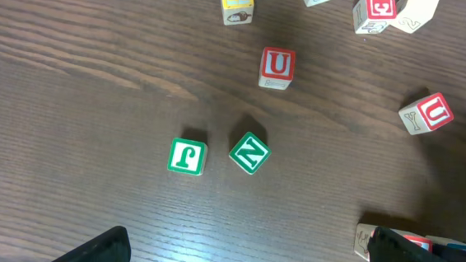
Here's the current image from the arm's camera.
Input: Choose right or left: where is the block located at (427, 114) relative to the cube located at (277, 63) in the photo?
A. right
B. left
Output: A
Input: Does the cube located at (277, 63) need to move down or up in the image so that it reaches the block located at (427, 114)?
A. up
B. down
Output: B
